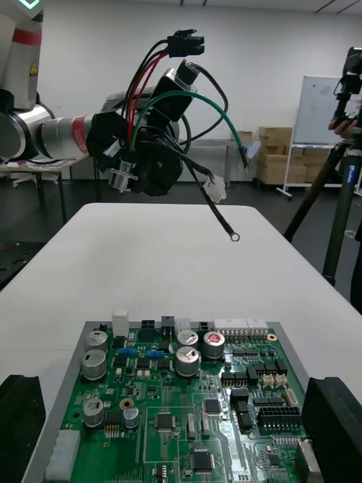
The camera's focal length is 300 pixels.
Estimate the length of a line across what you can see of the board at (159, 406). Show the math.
Physical size ≈ 15.2 cm
Edge pixels: (67, 406), (289, 406)
Size in pixels = 289 - 67 = 222 px
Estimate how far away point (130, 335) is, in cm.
26.6
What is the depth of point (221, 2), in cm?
414.8
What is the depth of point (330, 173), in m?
1.100
